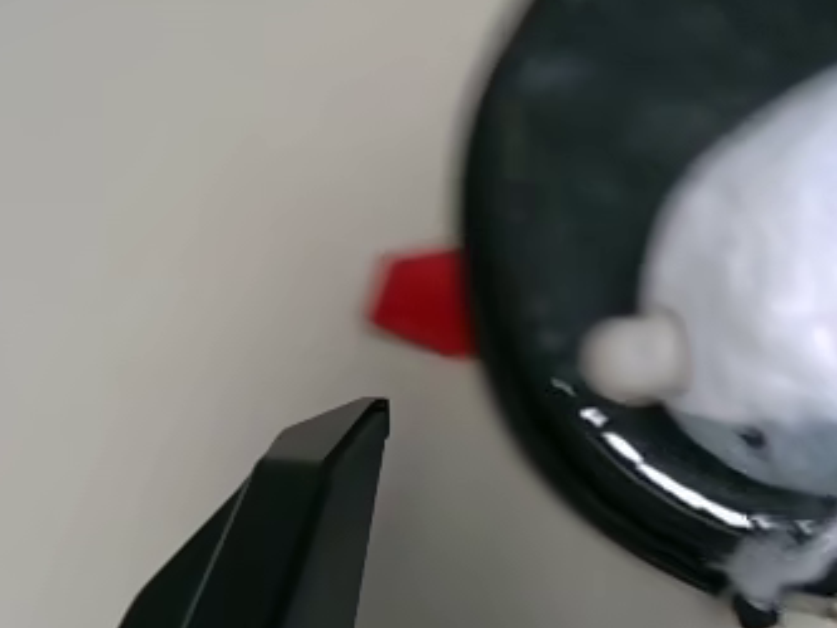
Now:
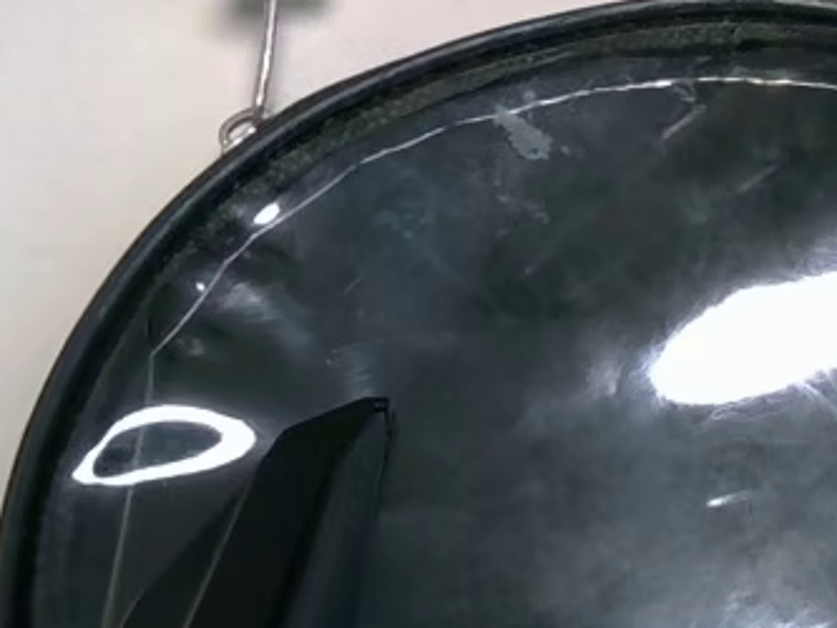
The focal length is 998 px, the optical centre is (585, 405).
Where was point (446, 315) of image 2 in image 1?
[713, 30]
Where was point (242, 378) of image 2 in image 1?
[602, 71]
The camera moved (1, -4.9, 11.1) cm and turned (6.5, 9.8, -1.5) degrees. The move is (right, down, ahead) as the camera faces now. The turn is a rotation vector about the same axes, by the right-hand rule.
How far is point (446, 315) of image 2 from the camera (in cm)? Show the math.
Match in image 1: (713, 30)
Lens distortion: small
Corrected for the turn = (713, 30) rotated by (-6.5, -9.8, 1.5) degrees = (548, 158)
Parallax in y = 158 - 315 = -157 px
Pixels from centre = 158 - 405 = -247 px
Depth = (focal length * move down - pixels from centre * move ahead) / parallax = (998 * (-4.9) - (-247) * 11.1) / (-157) = (-4890.2 - (-2741.7)) / (-157) = -2148.5 / (-157) = 13.7 cm
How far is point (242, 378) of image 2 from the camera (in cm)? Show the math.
Match in image 1: (602, 71)
Lens distortion: small
Corrected for the turn = (602, 71) rotated by (-6.5, -9.8, 1.5) degrees = (439, 188)
Parallax in x = 439 - 242 = 197 px
Pixels from centre = 439 - 585 = -146 px
Depth = (focal length * move right - pixels from centre * move ahead) / parallax = (998 * 1 - (-146) * 11.1) / 197 = (998 - (-1620.6)) / 197 = 2618.6 / 197 = 13.3 cm
